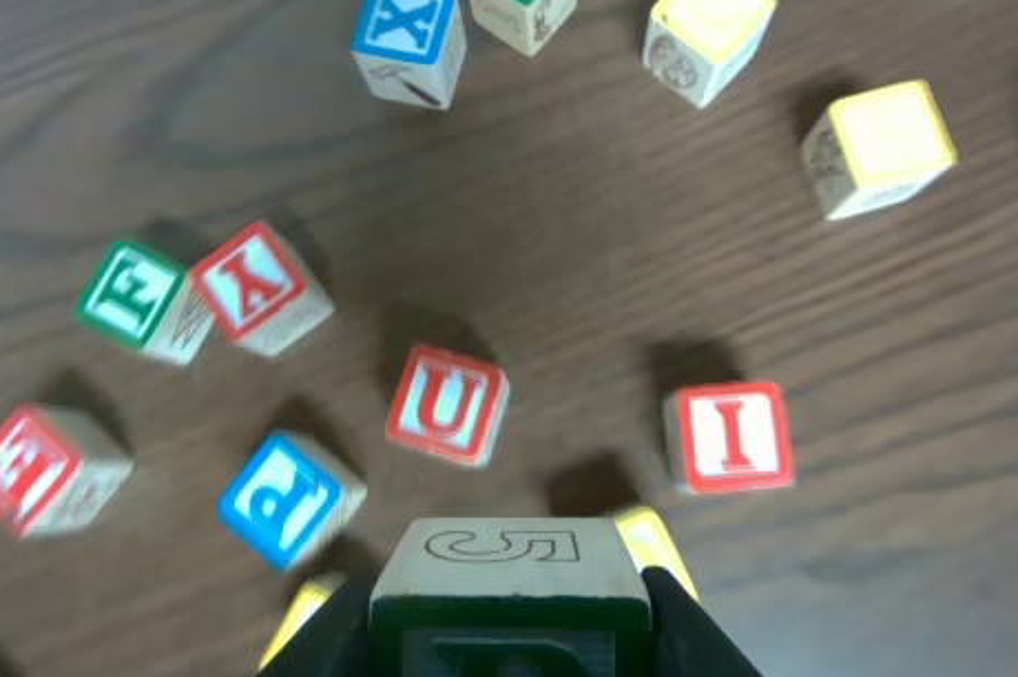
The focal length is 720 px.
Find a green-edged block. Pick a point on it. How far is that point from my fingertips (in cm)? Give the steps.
Where the fingertips would meet: pixel (489, 611), depth ~ 9.5 cm
Green-edged block: pixel (507, 613), depth ~ 7.6 cm
Forward = object depth - fingertip depth = 7.6 - 9.5 = -1.9 cm
Right of the fingertips ~ 0.2 cm
Down from the fingertips ~ -0.7 cm
Total distance = sqrt(forward**2 + right**2 + down**2) = sqrt((-1.9)**2 + 0.2**2 + (-0.7)**2) = 2.0 cm
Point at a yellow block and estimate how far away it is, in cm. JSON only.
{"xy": [647, 536], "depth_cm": 20.6}
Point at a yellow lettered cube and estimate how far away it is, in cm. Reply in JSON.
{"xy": [877, 149], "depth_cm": 21.9}
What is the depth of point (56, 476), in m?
0.224
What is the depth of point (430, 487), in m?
0.244
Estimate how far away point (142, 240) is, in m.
0.268
